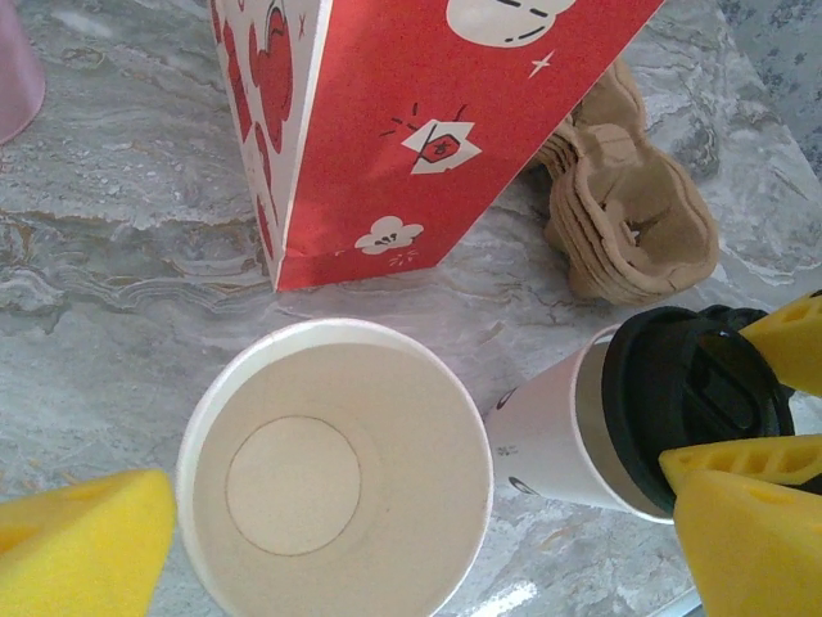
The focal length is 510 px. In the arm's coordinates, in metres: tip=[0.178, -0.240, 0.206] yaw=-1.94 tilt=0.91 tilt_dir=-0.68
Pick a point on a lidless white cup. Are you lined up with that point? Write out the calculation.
Lidless white cup: at (335, 478)
Going straight down, the gripper lands at: (298, 512)
Error right in the picture ≈ 0.015 m
Error up in the picture ≈ 0.016 m
Picture right, in the arm's axes = (cos(yaw), sin(yaw)) = (cos(-1.94), sin(-1.94)) = (-0.361, -0.933)
Picture up, in the arm's axes = (-sin(yaw), cos(yaw)) = (0.933, -0.361)
Move = error right × picture right + error up × picture up = 0.015 × (-0.361, -0.933) + 0.016 × (0.933, -0.361) = (0.010, -0.020) m
Goal = tip + move = (0.178, -0.240) + (0.010, -0.020) = (0.188, -0.260) m
Length of the move = √(0.010² + (-0.020)²) = 0.022 m
Lined up (within 0.02 m)? 0.022 ≥ 0.02, so no
